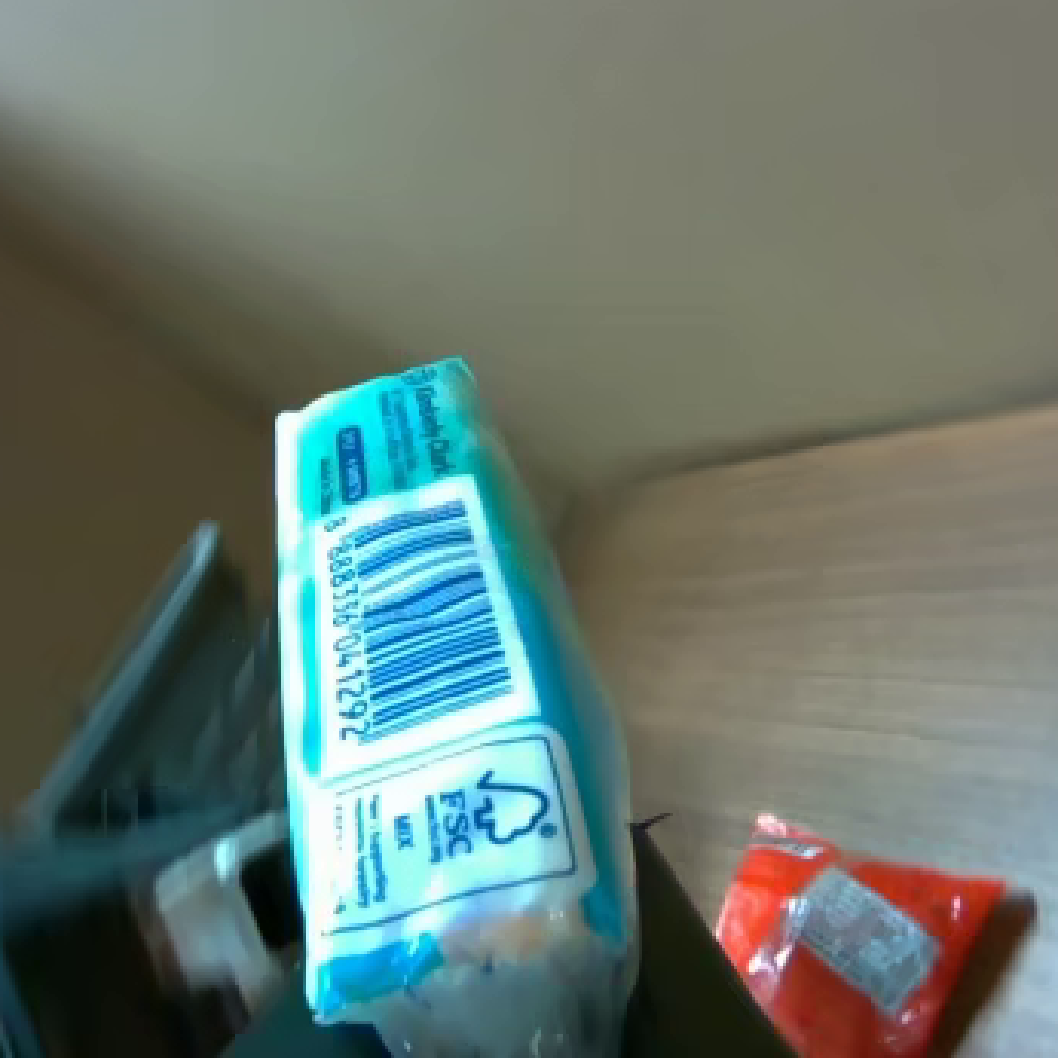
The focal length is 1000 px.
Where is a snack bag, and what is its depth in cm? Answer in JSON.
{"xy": [851, 931], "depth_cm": 33.8}
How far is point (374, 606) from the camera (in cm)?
8.5
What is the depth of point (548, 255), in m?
0.598
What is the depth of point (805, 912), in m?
0.342
